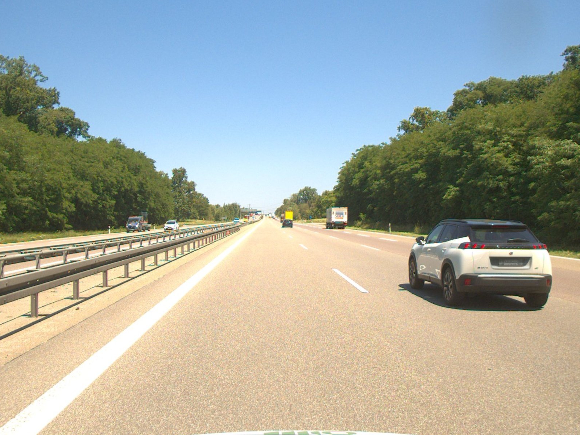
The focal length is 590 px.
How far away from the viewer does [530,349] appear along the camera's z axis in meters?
7.08

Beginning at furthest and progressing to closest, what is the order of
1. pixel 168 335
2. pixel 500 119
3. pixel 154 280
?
1. pixel 500 119
2. pixel 154 280
3. pixel 168 335

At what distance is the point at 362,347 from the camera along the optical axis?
23.3 feet

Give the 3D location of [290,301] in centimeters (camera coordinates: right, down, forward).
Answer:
(1, 150, 1095)

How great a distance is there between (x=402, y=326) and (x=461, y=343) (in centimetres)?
111

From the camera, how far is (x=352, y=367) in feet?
20.2

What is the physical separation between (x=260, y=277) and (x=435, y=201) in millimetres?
59044

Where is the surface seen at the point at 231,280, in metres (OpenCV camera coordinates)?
(-1.48, 1.49, 14.61)

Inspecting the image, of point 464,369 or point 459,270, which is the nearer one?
point 464,369

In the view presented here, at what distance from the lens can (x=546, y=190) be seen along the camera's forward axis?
38.5 m

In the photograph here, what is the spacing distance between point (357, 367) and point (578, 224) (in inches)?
1209

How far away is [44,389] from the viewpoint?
5.23m

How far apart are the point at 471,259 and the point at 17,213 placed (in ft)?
238

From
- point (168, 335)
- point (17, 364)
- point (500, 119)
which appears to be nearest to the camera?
point (17, 364)

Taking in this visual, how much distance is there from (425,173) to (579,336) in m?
63.1

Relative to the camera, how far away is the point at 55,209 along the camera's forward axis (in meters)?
75.3

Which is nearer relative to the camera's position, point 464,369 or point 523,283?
point 464,369

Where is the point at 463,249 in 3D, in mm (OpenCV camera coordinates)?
(3023, 541, 10270)

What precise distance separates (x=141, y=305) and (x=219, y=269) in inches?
295

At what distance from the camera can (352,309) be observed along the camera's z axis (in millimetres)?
10092

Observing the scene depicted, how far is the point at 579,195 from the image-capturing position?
105 ft

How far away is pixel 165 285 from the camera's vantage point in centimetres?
1335
